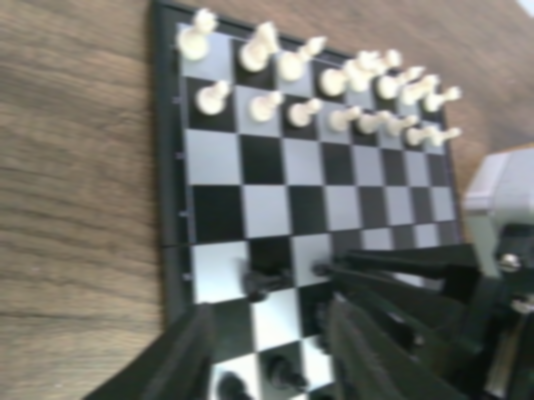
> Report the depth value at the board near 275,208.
0.205 m.
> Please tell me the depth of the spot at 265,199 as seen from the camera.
0.202 m.
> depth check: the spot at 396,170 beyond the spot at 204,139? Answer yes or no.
Yes.
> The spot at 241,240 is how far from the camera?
0.190 m.
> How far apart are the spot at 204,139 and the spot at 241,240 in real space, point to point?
0.062 m.
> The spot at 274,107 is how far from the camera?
0.195 m.
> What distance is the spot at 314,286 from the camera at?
0.212 m.
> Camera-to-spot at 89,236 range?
0.164 m.
